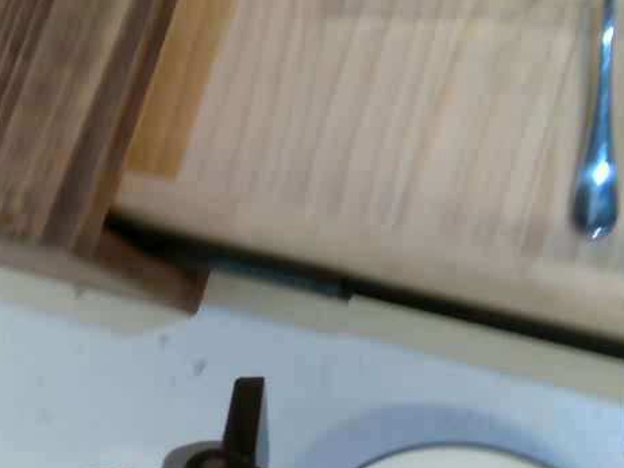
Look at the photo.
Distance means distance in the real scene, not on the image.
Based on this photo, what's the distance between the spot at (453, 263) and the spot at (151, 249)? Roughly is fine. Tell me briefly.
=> approx 148 mm
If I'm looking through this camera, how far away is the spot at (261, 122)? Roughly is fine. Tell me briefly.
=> About 451 mm.
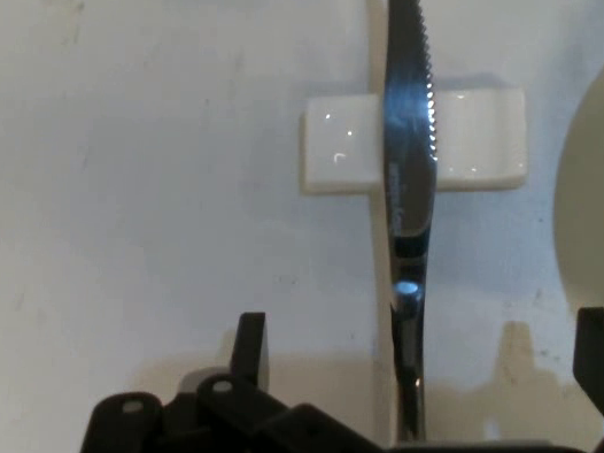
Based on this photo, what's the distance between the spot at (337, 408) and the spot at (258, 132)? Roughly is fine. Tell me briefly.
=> approx 102 mm
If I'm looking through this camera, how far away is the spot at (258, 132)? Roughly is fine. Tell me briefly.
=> About 256 mm.
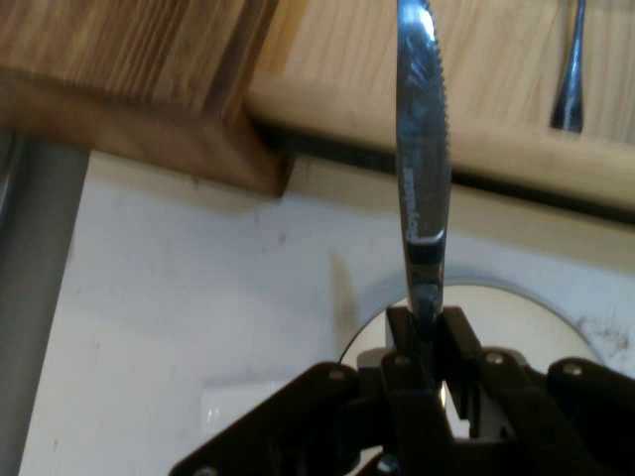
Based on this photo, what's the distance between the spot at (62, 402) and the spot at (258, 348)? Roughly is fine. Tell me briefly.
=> approx 160 mm
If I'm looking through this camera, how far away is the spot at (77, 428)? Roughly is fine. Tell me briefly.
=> About 458 mm.
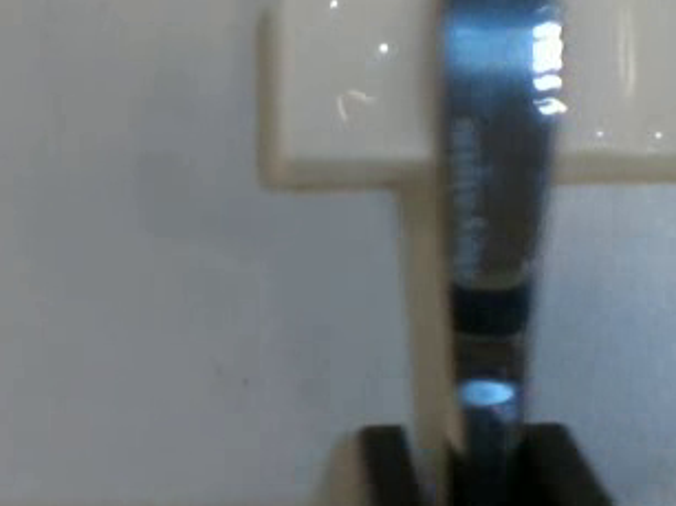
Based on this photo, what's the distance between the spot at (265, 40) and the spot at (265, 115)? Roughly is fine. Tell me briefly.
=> approx 13 mm
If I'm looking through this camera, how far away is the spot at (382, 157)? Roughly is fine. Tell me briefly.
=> About 202 mm.
